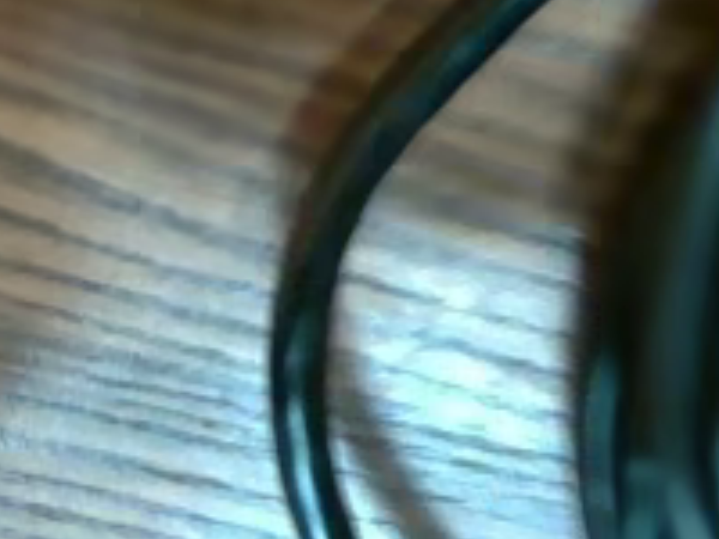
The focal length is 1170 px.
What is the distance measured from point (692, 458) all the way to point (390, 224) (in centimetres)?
3.1

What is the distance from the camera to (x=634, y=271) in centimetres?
9.3

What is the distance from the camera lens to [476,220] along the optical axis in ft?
0.301

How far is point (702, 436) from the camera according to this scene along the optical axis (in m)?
0.096

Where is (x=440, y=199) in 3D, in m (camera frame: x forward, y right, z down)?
(0.091, 0.006, -0.006)

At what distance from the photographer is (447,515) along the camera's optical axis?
0.350ft

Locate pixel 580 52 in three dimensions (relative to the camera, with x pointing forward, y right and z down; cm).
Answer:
(8.4, 1.6, -1.6)

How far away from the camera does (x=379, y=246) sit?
0.306 feet

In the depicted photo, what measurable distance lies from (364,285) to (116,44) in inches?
1.08

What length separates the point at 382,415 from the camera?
0.102m

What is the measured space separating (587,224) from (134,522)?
4.9cm

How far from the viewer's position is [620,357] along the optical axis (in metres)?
0.096

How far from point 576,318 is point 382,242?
17mm

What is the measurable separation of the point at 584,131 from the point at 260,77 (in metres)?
0.025

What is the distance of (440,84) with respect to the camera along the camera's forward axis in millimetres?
84

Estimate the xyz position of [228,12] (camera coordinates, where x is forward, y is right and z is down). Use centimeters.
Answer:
(8.4, -1.0, -1.9)

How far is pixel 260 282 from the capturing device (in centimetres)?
9.5
